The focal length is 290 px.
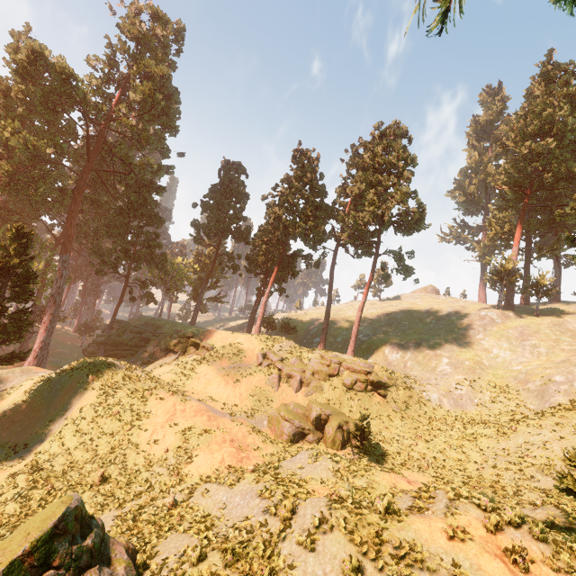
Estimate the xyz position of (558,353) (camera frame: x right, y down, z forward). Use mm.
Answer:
(32163, 7760, 34250)

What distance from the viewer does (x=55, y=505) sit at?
8.06 meters

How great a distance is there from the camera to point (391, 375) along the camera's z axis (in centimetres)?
3142

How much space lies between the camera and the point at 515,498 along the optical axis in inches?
675

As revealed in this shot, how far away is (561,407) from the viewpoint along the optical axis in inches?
968

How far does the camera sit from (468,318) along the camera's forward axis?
4822 cm

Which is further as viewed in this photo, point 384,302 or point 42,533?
point 384,302

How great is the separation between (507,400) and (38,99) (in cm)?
6275

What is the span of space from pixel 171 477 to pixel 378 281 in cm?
6930

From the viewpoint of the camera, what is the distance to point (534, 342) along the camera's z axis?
3706 centimetres

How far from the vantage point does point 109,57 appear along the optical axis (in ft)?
132

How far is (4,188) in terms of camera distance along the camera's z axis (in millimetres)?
33781

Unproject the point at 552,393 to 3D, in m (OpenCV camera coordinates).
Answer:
(24.51, 9.81, 26.72)

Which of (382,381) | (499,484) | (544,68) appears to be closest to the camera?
(499,484)

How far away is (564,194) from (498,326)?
37.3m

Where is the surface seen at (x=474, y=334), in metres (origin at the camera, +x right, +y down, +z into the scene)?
(27.82, 6.91, 42.91)

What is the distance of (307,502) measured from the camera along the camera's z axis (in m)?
10.6

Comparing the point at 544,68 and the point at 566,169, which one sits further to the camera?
the point at 544,68

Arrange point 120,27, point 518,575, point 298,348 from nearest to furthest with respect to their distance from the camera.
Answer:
1. point 518,575
2. point 298,348
3. point 120,27

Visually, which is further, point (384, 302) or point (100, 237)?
point (384, 302)

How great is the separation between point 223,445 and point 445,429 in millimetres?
19294

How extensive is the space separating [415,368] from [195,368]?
2794cm

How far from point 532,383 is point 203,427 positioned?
32.4 metres
